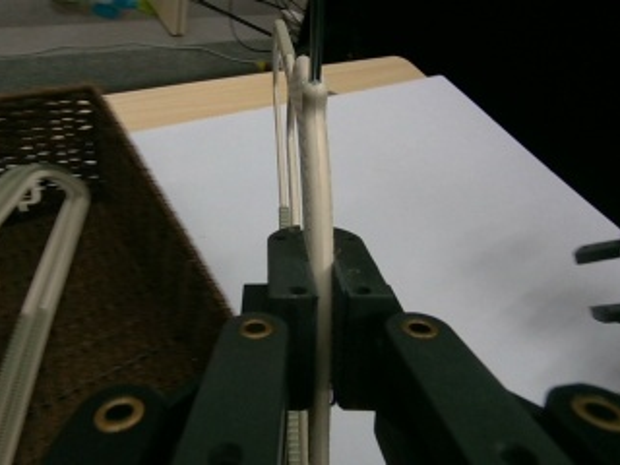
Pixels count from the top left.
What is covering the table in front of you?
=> A plain white sheet is covering much of the table.
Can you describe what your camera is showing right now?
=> My dark gripper is closed around a thin, pale, bent item above a table, with a brown woven container holding a similar item on the left and two dark prongs at the right edge.
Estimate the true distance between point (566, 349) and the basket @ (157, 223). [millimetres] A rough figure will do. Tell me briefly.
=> From point (566, 349) to the basket @ (157, 223) it is 442mm.
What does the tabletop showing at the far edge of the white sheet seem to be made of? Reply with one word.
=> Wood
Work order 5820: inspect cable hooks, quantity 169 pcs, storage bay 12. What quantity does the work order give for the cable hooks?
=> The work order gives a quantity of 169 pcs.
